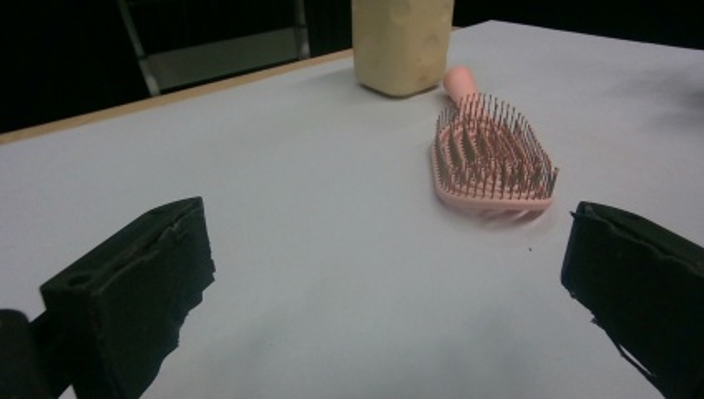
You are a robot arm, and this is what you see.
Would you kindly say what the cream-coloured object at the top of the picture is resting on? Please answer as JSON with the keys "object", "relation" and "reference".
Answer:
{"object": "cream-coloured object", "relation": "on", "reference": "white table"}
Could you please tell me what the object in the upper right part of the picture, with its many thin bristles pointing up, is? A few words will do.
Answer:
A pink hairbrush
Give me the depth of the point at (399, 162).
Answer:
About 28.1 centimeters
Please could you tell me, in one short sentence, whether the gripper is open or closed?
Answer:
The gripper is open.
Is the hairbrush at (490, 158) more than 20 centimeters from where the picture was taken? Reply YES or NO.
Answer:
YES
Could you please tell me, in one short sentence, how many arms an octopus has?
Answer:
An octopus has eight arms.
